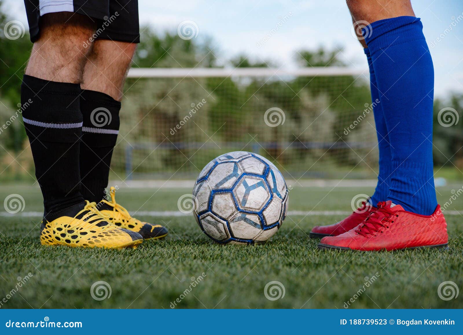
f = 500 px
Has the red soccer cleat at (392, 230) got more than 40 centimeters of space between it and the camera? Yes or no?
yes
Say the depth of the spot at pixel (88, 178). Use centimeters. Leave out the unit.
127.8
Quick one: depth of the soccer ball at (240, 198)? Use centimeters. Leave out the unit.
114.8
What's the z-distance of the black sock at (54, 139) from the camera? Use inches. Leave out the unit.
43.2
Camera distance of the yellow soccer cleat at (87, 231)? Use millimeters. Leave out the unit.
1116
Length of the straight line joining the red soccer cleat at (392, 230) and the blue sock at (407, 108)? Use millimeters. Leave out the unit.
269
